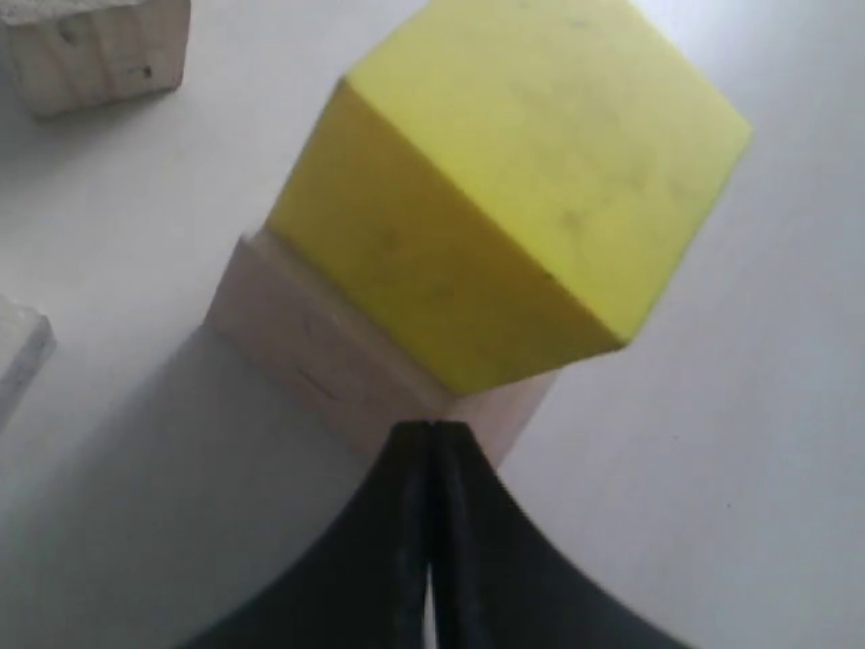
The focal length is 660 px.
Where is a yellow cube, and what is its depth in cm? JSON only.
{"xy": [506, 181], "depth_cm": 10.1}
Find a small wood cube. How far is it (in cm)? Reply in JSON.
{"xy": [76, 54], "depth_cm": 19.1}
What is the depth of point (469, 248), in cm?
10.6
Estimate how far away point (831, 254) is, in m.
0.353
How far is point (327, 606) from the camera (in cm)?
6.4
